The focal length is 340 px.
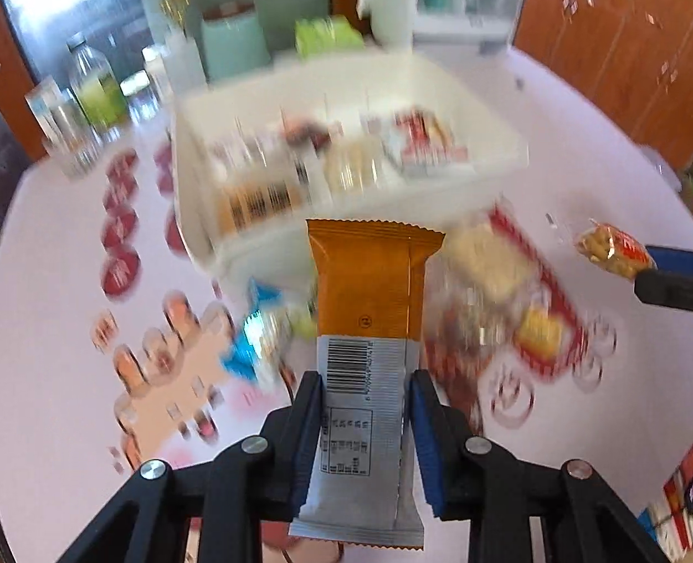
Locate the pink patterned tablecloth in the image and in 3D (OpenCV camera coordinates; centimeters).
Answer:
[557, 186], at (26.7, -12.5, 36.5)

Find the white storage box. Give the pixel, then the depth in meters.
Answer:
[495,164], 0.253 meters

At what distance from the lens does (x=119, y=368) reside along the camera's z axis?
261 mm

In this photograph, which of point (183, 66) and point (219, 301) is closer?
point (219, 301)

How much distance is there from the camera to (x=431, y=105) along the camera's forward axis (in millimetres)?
401

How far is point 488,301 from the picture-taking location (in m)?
0.287

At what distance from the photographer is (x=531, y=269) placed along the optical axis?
298mm

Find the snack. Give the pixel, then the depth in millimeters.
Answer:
(608, 247), 130 millimeters

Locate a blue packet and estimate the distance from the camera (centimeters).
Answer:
(257, 331), 25.0 centimeters

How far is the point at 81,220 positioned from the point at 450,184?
45.4cm

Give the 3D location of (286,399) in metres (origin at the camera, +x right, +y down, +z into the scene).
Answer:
(-0.047, 0.091, 0.250)

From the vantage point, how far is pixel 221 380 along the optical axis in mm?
257

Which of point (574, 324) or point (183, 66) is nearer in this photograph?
point (574, 324)

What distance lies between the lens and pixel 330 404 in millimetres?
108

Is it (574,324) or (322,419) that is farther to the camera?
(574,324)

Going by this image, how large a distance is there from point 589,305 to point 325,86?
15.72 inches

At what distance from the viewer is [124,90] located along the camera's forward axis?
41.4cm

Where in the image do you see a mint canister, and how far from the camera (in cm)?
(231, 39), 41.6 cm

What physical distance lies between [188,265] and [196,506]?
0.286 metres

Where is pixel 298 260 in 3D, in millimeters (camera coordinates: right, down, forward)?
(-38, -17, 269)

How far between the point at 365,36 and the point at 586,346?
67.6cm

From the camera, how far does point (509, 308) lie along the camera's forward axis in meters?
0.283
